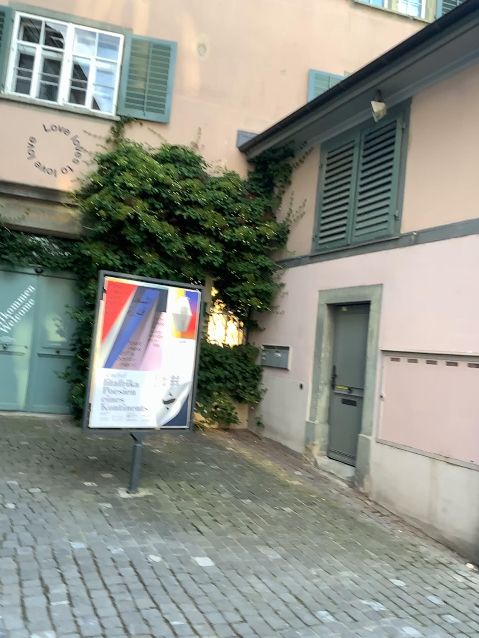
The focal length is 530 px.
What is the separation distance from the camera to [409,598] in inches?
138

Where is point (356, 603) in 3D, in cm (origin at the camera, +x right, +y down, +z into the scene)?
(74, 181, 331)

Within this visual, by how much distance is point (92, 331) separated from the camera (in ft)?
15.2

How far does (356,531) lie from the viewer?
4.55 metres

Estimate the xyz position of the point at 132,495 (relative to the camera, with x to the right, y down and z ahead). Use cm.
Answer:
(-88, 153, 442)

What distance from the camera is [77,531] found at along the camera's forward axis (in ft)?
11.9

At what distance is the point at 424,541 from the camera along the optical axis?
182 inches

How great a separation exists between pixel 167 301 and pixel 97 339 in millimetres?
748

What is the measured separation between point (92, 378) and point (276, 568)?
2156 millimetres

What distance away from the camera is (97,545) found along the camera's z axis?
11.3 ft

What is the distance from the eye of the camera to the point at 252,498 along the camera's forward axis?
4.91 metres

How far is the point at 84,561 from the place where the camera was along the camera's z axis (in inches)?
127

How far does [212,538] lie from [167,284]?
2268mm

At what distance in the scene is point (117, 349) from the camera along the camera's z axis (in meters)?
4.70

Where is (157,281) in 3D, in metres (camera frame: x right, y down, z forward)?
(-0.76, -0.29, 4.98)
